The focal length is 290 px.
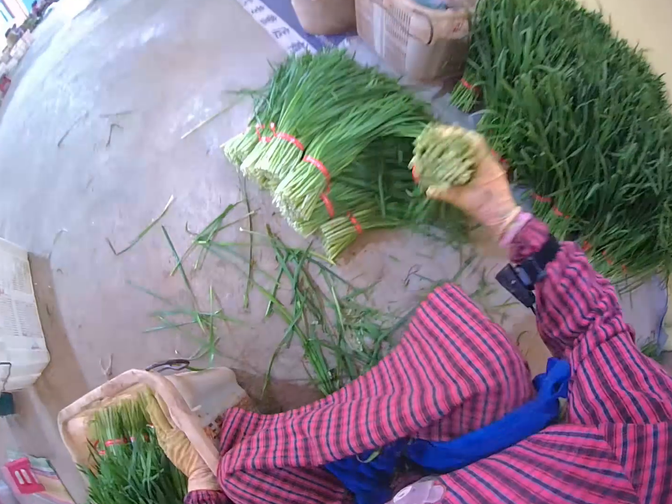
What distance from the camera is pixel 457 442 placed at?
10.57 inches

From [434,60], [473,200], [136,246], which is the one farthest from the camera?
[136,246]

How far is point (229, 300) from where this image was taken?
0.744 m

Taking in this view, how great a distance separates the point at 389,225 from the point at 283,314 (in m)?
0.353

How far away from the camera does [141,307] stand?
0.814m

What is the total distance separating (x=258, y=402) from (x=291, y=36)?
1.307 metres

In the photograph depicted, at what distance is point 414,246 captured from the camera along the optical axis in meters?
0.741

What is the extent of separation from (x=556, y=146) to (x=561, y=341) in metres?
0.477

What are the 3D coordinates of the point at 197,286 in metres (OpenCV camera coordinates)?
(-0.399, 0.102, 0.763)

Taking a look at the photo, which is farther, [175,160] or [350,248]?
[175,160]

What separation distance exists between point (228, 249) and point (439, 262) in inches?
22.83

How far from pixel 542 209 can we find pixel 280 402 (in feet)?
3.010

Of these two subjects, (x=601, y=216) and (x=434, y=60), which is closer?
(x=601, y=216)

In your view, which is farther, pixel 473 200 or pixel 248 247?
pixel 248 247

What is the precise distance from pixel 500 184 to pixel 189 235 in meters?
0.798

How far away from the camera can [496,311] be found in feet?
2.299

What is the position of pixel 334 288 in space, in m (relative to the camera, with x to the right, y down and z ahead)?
(-0.003, 0.092, 0.725)

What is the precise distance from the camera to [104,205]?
82.6 centimetres

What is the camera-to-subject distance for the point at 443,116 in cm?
76.3

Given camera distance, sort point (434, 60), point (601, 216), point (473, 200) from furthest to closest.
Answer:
point (434, 60) > point (601, 216) > point (473, 200)

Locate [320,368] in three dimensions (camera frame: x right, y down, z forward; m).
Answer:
(-0.040, 0.296, 0.689)

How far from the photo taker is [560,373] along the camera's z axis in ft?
0.844

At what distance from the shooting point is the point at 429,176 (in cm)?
34.5
